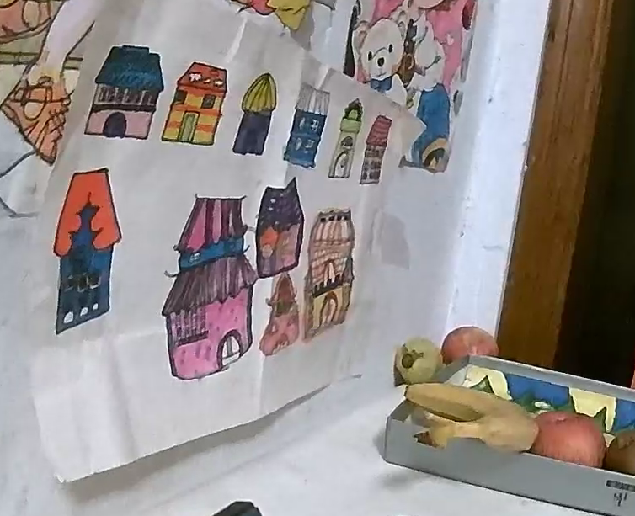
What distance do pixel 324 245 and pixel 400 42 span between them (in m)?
0.209

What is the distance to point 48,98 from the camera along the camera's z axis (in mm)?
275

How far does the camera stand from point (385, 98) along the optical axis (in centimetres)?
53.5

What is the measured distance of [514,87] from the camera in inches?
29.46

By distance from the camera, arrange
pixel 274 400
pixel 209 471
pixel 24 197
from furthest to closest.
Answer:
1. pixel 274 400
2. pixel 209 471
3. pixel 24 197

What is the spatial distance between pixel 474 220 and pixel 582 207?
5.45 inches

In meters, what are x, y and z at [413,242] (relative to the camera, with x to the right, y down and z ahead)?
(0.103, -0.017, 0.664)

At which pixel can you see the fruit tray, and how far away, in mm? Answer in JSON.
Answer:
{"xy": [594, 489], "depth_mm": 391}

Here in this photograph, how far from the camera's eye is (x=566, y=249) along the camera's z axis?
2.358ft

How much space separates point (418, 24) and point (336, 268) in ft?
0.838

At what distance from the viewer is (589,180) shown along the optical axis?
721 millimetres

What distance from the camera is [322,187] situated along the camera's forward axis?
0.493 metres

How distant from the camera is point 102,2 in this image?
28.5 centimetres

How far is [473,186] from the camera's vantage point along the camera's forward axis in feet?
2.551

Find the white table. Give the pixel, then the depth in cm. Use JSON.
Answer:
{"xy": [307, 497], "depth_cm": 40.1}

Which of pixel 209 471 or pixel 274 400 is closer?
pixel 209 471

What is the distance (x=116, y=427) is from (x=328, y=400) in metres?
0.257

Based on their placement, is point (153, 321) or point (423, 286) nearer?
point (153, 321)

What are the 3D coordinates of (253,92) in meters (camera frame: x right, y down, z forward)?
(-0.044, -0.106, 0.390)
